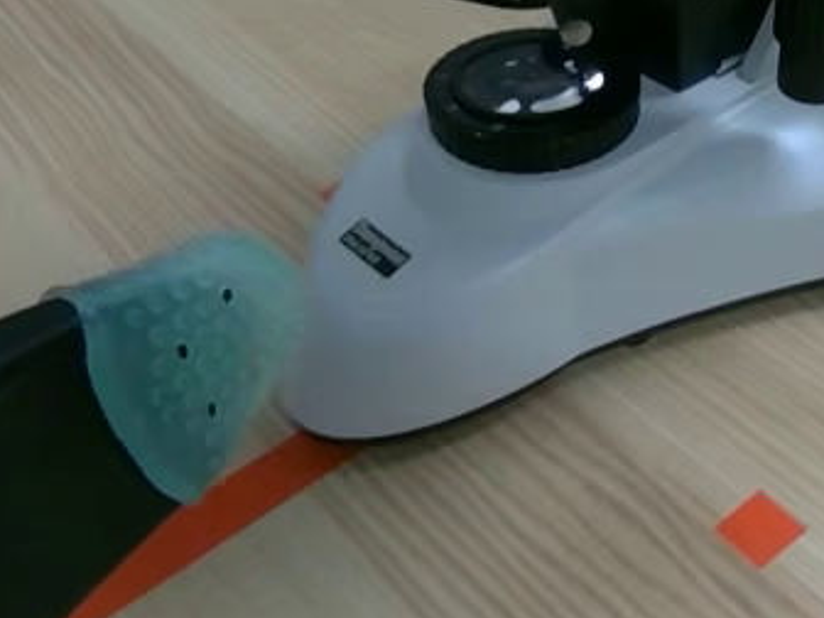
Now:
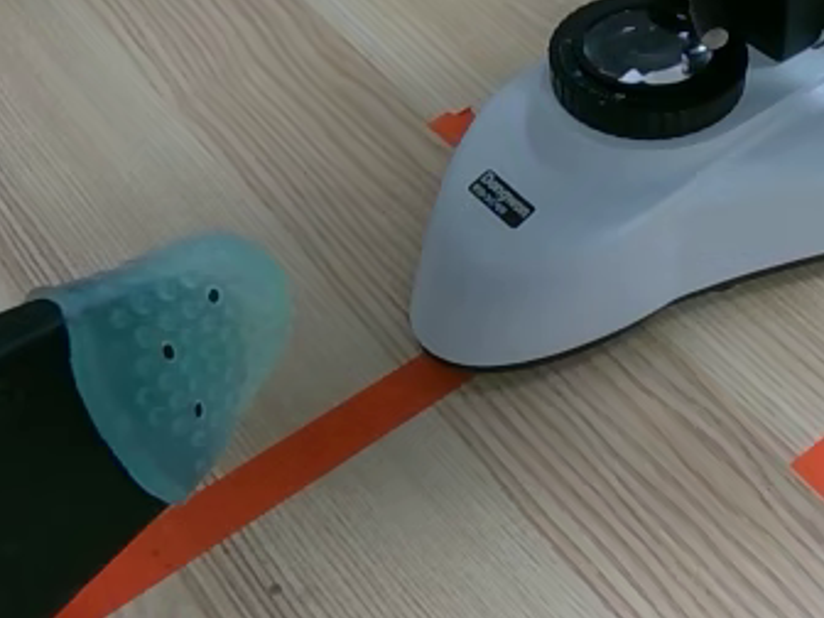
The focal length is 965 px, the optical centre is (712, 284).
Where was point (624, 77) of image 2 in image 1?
[502, 107]
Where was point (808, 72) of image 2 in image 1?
[709, 100]
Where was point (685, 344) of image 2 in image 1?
[594, 404]
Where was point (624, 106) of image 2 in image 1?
[503, 137]
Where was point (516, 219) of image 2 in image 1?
[389, 268]
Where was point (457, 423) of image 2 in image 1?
[334, 505]
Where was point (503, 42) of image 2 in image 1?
[404, 110]
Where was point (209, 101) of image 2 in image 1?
[82, 184]
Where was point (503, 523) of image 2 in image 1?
[384, 616]
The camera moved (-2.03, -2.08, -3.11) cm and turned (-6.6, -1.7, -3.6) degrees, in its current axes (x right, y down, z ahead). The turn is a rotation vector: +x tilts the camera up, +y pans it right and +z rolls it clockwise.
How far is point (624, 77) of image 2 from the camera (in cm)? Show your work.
Same point in image 1: (502, 107)
Lens distortion: small
Without the rotation = (502, 107) rotated by (6.6, 1.7, 3.6) degrees = (541, -22)
Shift in y = -22 - 77 = -99 px
Pixels from centre = -22 - 284 = -306 px
Depth = (focal length × move down - pixels from centre × move ahead) / shift = (965 × (-2.08) - (-306) × (-3.11)) / (-99) = (-2007.2 - 951.66) / (-99) = -2958.86 / (-99) = 29.9 cm
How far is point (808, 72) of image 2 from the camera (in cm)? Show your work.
Same point in image 1: (709, 100)
Lens distortion: small
Without the rotation = (709, 100) rotated by (6.6, 1.7, 3.6) degrees = (753, -17)
Shift in y = -17 - 72 = -89 px
Pixels from centre = -17 - 284 = -301 px
Depth = (focal length × move down - pixels from centre × move ahead) / shift = (965 × (-2.08) - (-301) × (-3.11)) / (-89) = (-2007.2 - 936.11) / (-89) = -2943.31 / (-89) = 33.1 cm
